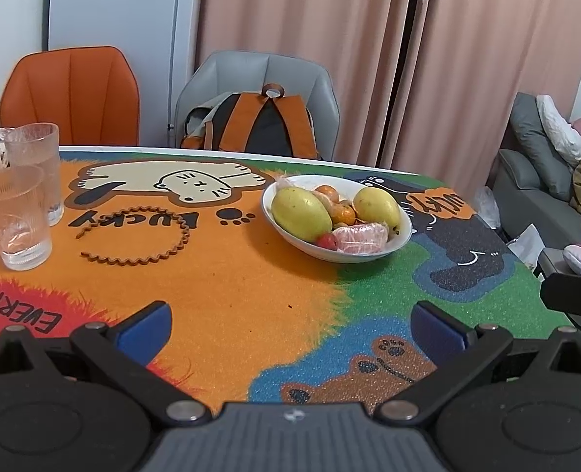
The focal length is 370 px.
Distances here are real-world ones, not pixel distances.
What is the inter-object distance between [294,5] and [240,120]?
0.92 meters

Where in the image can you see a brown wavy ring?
(135, 241)

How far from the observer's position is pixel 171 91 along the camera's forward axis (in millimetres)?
1154

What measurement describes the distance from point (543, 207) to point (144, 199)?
1.97 metres

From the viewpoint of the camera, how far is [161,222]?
46.7 centimetres

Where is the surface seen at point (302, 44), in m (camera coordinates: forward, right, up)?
(1.543, 0.057, 0.893)

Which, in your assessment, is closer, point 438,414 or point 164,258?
point 438,414

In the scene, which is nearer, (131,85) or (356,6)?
(131,85)

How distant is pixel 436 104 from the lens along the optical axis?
1.76 metres

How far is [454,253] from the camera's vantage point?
1.690 feet

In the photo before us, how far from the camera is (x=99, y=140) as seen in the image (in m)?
1.05

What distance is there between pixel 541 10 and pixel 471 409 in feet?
8.08

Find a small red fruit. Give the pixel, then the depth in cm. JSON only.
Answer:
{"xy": [327, 241], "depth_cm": 42.9}

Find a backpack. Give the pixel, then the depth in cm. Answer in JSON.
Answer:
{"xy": [263, 131], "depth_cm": 92.6}

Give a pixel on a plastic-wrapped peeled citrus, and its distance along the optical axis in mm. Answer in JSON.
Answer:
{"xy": [361, 236], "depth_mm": 451}

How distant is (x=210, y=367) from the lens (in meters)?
0.30

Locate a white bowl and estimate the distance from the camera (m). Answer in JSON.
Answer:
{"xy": [304, 245], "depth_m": 0.415}

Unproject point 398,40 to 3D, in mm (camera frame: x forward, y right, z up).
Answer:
(1537, 527, 943)

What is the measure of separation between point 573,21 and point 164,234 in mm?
2697

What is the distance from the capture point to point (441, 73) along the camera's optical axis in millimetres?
1663

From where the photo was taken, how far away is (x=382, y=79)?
5.461ft

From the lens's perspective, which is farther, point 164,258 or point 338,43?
point 338,43
